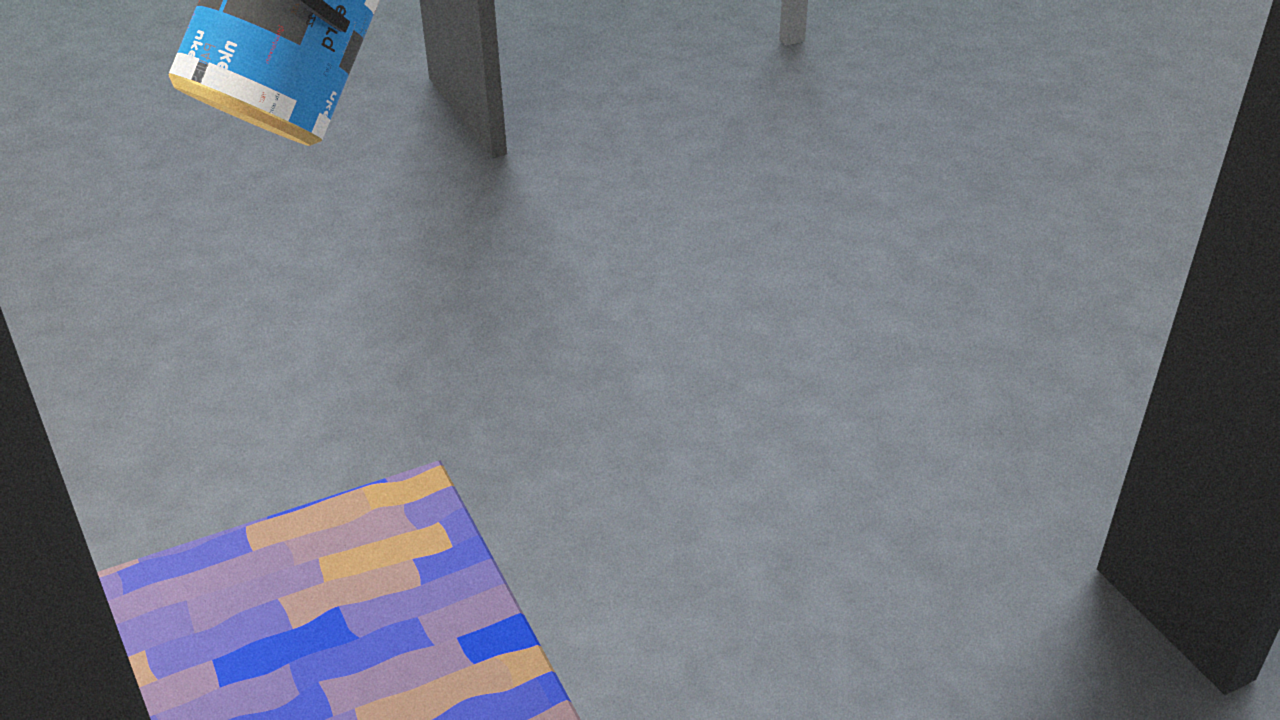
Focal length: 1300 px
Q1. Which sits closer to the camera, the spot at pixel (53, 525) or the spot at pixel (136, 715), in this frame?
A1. Looks like the spot at pixel (53, 525).

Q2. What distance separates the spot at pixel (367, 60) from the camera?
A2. Approximately 312.6 cm.

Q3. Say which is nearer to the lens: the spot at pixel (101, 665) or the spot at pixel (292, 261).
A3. The spot at pixel (101, 665) is nearer the lens.

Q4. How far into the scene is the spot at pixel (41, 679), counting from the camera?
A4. Somewhere near 33.3 cm.

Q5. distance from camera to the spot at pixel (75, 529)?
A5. 34.4 cm, roughly.

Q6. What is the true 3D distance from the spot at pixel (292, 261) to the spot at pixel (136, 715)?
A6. About 216.9 cm, straight-line.

